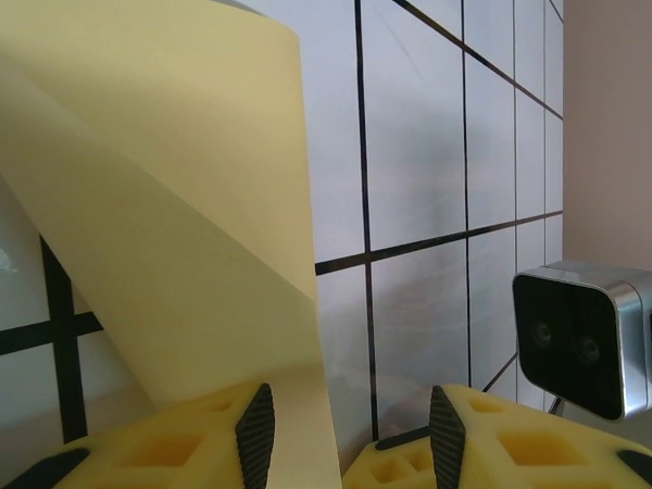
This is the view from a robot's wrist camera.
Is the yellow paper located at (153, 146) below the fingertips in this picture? no
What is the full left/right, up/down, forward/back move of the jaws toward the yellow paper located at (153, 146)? left by 1.6 inches / up by 2.1 inches / forward by 0.7 inches
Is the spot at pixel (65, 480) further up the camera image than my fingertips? no
